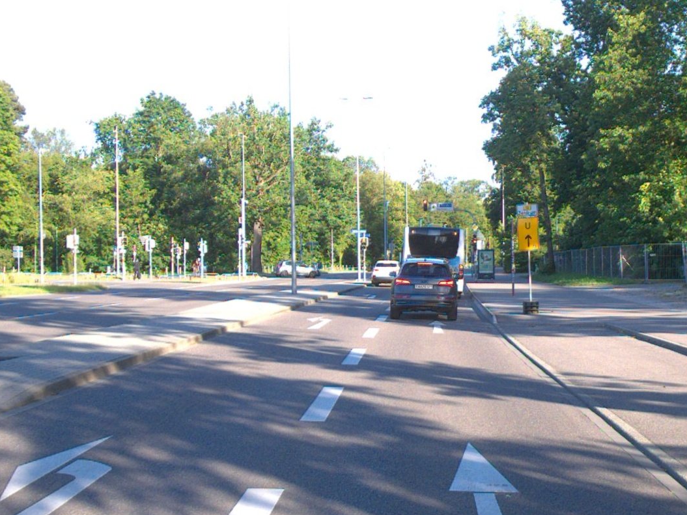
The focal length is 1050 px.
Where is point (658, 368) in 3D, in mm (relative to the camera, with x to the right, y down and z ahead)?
(4590, 1547, 14992)

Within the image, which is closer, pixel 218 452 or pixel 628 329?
pixel 218 452

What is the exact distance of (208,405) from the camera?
11705 mm

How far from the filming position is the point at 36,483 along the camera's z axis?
24.7ft

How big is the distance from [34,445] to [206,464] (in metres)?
1.77

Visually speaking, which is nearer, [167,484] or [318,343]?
[167,484]

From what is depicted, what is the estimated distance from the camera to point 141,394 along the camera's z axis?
1252 centimetres

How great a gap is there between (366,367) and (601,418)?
5.84m

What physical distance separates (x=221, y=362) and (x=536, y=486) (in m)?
9.71

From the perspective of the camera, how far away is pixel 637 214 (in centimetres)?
5763

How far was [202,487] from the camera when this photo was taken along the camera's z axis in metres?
7.45

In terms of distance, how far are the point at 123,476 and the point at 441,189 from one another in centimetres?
7166

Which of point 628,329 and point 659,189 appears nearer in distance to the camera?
point 628,329

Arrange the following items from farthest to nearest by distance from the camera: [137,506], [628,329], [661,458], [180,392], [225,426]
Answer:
[628,329], [180,392], [225,426], [661,458], [137,506]

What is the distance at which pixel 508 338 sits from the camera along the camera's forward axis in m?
23.1

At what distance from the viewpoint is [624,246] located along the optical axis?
193 feet

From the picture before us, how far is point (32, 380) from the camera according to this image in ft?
41.5

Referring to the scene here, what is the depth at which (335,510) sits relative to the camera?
266 inches

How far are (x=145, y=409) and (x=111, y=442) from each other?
1.93 meters

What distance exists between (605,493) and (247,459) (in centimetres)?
289

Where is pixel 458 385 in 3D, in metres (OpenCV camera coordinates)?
(1.53, 1.62, 13.90)

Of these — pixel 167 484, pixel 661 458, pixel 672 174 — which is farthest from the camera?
pixel 672 174

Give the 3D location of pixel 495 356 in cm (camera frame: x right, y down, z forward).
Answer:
(270, 167, 1847)
